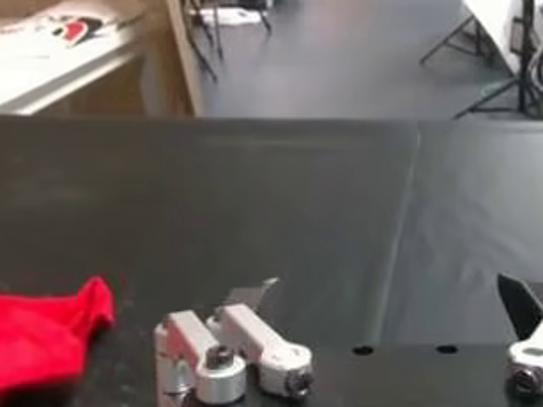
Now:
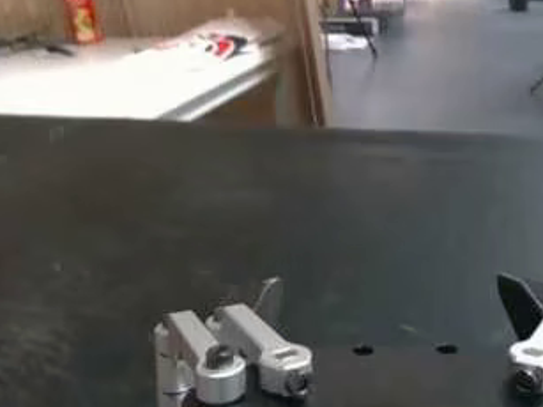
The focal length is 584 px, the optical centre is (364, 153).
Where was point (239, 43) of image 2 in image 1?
[93, 25]
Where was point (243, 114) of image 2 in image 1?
[106, 99]
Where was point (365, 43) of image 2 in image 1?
[258, 17]
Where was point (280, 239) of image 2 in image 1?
[90, 242]
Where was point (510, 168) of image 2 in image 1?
[336, 155]
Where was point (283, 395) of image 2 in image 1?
on the gripper
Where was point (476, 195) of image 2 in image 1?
[298, 184]
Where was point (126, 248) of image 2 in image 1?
out of view
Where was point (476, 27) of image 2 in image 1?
[370, 0]
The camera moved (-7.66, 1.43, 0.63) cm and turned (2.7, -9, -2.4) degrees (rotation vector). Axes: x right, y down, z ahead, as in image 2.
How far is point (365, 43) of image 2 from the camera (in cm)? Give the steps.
In image 1: (258, 17)
Lens distortion: small
Corrected for the turn = (258, 17) rotated by (-2.7, 9, 2.4) degrees = (356, 45)
Disparity in x = 356 - 365 = -9 px, too small to triangulate
Depth ≈ 482.9 cm
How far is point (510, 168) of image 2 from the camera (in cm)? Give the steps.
In image 1: (336, 155)
Lens distortion: small
Corrected for the turn = (336, 155) rotated by (-2.7, 9, 2.4) degrees = (427, 183)
Disparity in x = 427 - 510 = -83 px
Pixels from centre = 427 - 364 = 63 px
Depth = (focal length * move right - pixels from centre * move ahead) / disparity = (584 * (-7.66) - 63 * 0.63) / (-83) = (-4473.44 - 39.69) / (-83) = -4513.13 / (-83) = 54.4 cm
